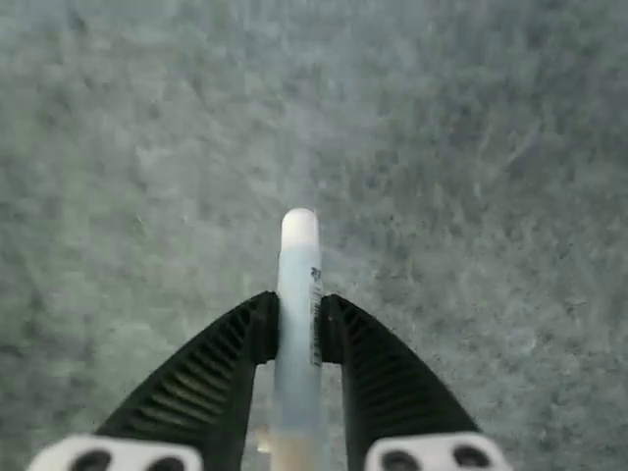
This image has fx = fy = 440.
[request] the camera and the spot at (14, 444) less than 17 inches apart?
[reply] yes
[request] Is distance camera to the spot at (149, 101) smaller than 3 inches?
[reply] no
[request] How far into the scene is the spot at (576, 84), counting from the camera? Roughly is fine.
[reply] I'd estimate 6 inches.
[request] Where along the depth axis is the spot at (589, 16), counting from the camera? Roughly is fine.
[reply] It's 6 inches away.
